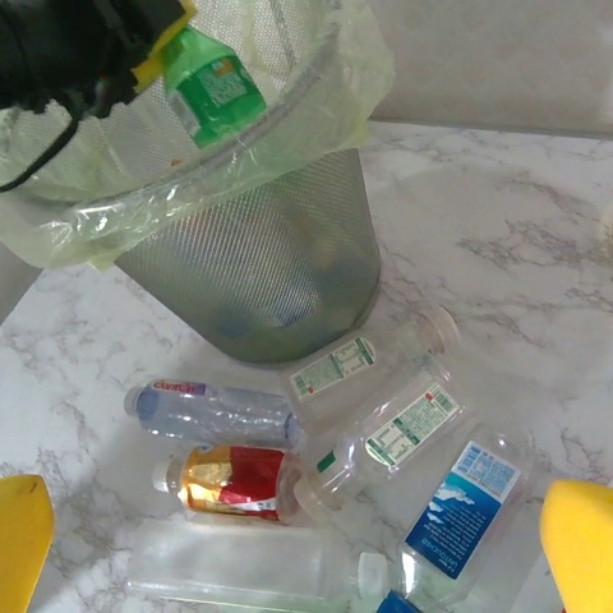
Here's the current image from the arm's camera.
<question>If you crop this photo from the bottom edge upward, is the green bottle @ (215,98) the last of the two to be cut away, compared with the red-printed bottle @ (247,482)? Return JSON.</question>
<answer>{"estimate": "yes"}</answer>
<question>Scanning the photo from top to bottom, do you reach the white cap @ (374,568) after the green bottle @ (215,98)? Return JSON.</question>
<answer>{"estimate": "yes"}</answer>
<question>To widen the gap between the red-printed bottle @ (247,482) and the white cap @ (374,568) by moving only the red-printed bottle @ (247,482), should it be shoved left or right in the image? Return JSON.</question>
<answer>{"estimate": "left"}</answer>
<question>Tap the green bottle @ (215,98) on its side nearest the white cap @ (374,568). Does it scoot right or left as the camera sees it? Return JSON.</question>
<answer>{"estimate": "left"}</answer>
